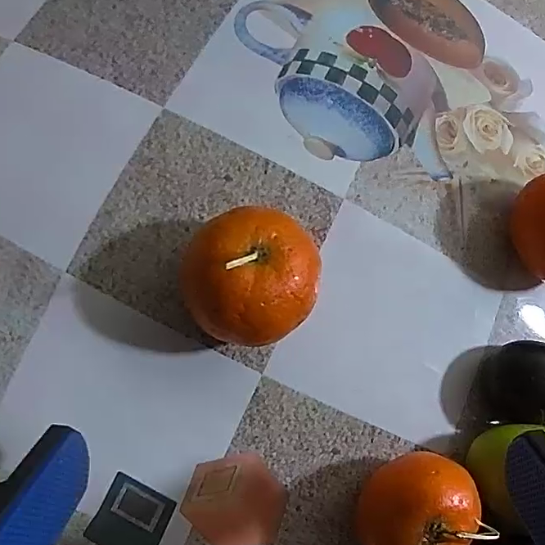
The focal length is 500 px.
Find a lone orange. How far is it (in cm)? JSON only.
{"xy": [249, 276], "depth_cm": 12.0}
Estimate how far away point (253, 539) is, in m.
0.136
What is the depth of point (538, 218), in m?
0.149
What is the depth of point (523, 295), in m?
0.170
